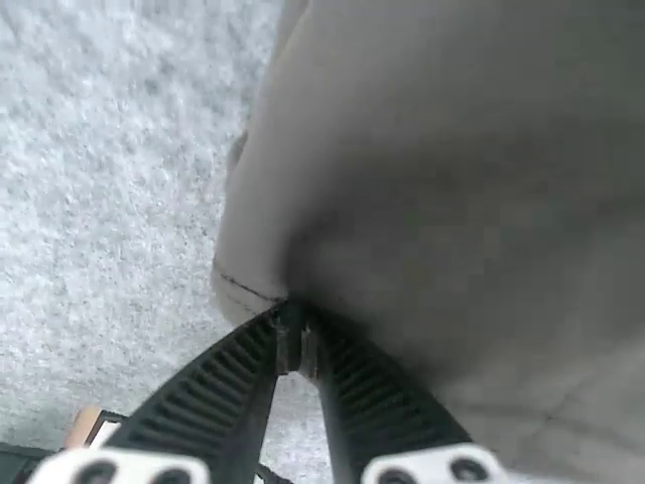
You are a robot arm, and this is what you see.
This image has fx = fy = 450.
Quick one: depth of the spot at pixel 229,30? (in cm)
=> The camera is separated from the spot at pixel 229,30 by 13.7 cm.
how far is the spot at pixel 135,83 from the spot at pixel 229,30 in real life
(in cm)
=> Measured point to point, the spot at pixel 229,30 and the spot at pixel 135,83 are 3.7 cm apart.
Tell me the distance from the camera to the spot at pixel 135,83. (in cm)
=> Measured from the camera, the spot at pixel 135,83 is 14.9 cm away.
